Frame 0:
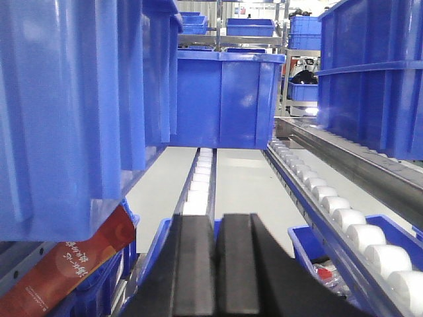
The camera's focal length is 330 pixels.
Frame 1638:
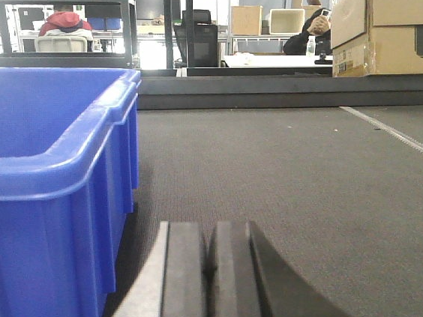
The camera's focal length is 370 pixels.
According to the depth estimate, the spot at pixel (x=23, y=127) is 18.9 inches from the camera.
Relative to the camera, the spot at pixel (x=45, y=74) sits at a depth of 18.0 inches.
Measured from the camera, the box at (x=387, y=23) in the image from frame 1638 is 37.3 inches away.
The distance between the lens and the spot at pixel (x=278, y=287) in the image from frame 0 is 2.8 inches.
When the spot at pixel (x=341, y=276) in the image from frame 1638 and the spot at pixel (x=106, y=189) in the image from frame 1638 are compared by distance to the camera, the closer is the spot at pixel (x=106, y=189) in the image from frame 1638.
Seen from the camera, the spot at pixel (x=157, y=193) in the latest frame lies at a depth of 20.1 inches.
